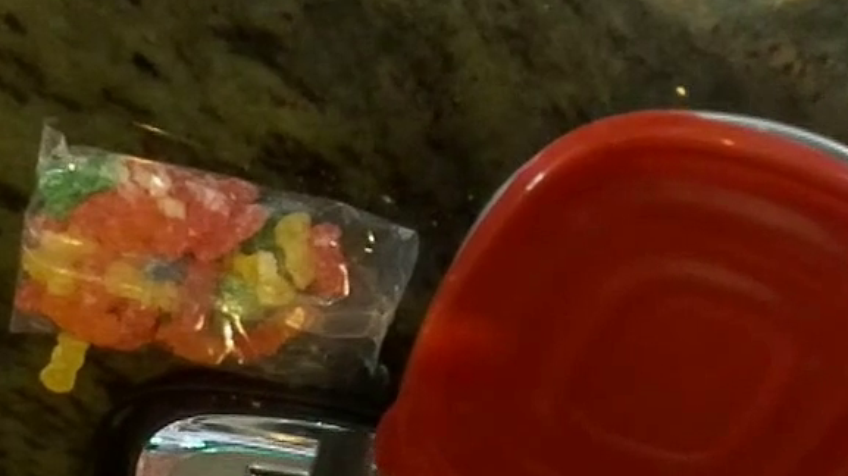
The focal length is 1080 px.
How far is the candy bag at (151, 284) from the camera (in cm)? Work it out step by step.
Physical size ≈ 13.3 cm
Edges: (20, 249), (379, 346)
Size in the image = √((379 − 20)² + (346 − 249)²) = 372 px
Depth = focal length × physical size / size in the image = 1080 × 13.3 / 372 = 38.6 cm
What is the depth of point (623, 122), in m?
0.277
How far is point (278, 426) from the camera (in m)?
0.389
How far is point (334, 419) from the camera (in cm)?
40.1
